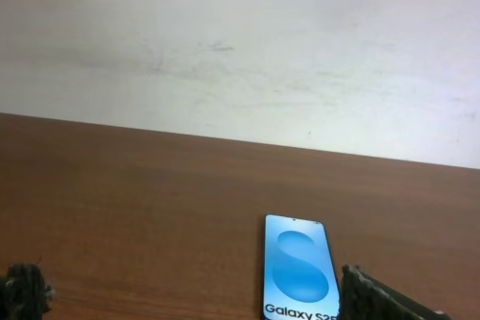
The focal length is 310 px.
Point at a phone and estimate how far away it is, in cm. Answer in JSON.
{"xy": [300, 283], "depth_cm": 31.1}
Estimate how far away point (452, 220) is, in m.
0.436
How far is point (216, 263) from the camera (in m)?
0.334
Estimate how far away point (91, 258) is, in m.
0.329
